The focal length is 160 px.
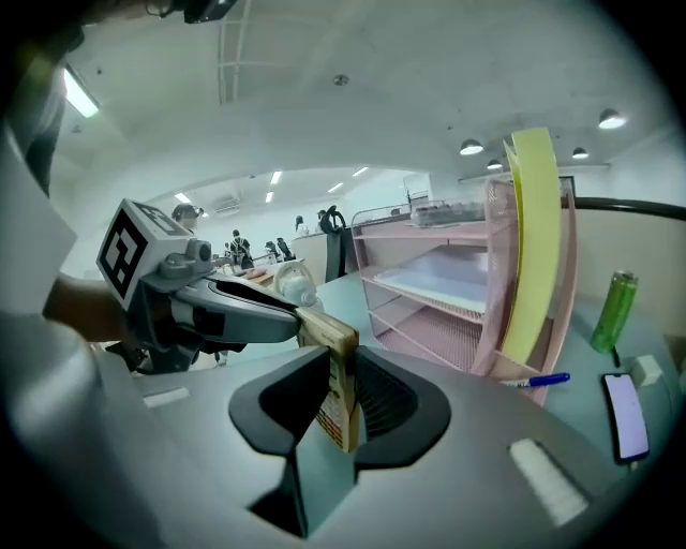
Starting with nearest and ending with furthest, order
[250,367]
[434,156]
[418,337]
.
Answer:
[250,367] → [418,337] → [434,156]

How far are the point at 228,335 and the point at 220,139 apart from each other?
2.860 metres

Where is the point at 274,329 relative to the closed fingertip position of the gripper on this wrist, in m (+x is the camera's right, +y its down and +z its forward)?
(-0.050, -0.003, 0.015)

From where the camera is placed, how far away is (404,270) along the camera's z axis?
0.284 metres

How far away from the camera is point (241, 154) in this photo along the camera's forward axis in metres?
1.769

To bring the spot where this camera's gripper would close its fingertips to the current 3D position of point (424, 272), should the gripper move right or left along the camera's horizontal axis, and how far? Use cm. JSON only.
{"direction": "right", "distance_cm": 14.2}

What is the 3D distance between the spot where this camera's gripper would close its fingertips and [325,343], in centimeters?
1.0

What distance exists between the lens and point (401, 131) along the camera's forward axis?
274.3 cm

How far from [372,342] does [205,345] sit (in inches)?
12.73

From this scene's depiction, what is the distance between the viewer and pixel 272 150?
196.0cm

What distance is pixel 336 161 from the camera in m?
2.464

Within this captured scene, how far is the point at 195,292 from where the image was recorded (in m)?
0.105

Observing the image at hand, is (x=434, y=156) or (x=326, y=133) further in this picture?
(x=434, y=156)

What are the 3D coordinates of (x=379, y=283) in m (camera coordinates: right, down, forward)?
(0.060, 0.026, 0.273)

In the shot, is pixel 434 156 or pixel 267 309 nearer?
pixel 267 309

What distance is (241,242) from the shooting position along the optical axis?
3.578 meters

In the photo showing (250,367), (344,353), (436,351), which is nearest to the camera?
(250,367)

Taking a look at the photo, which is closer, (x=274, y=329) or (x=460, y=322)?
(x=274, y=329)

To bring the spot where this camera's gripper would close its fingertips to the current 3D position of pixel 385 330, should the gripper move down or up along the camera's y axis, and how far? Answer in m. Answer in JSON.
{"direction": "down", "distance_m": 0.098}

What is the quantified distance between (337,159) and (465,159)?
4512mm

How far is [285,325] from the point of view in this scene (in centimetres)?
12.5

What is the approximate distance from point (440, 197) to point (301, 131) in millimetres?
4344

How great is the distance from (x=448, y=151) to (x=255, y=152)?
4892 millimetres

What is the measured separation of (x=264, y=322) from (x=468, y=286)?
22.9 cm

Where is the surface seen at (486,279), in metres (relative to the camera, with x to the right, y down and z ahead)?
(0.193, 0.015, 0.179)

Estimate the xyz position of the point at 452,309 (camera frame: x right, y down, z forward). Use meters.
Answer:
(0.121, 0.046, 0.159)

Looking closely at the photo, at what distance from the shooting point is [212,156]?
1572mm
